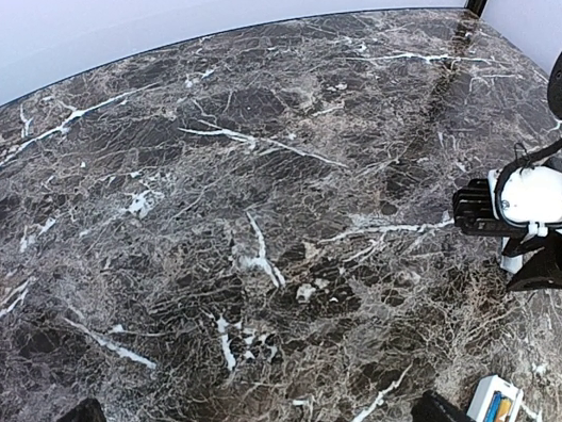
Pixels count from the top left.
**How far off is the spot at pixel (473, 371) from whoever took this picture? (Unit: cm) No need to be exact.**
24 cm

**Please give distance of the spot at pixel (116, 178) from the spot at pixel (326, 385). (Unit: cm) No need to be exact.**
25 cm

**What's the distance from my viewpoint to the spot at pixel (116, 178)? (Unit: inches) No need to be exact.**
12 in

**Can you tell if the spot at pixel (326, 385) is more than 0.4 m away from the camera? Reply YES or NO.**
NO

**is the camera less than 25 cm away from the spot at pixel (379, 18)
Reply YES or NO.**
NO

